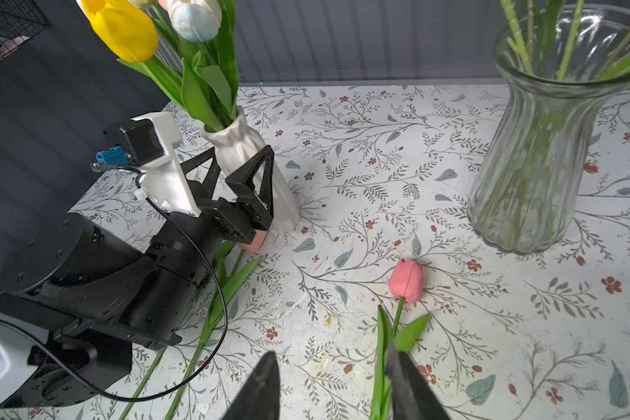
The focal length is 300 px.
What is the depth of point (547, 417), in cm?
25.6
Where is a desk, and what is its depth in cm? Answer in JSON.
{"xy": [545, 352], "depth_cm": 28.2}
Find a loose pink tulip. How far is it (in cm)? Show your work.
Location: (406, 278)
Endpoints: (389, 279), (423, 282)
Size in the image = √((423 - 389)² + (282 - 279)²) = 34 px
Real size ≈ 3.6 cm
Distance from the camera = focal length · real size / size in the image = 300 · 3.6 / 34 = 31.8 cm
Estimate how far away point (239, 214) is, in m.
0.291
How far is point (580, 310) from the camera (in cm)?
29.4
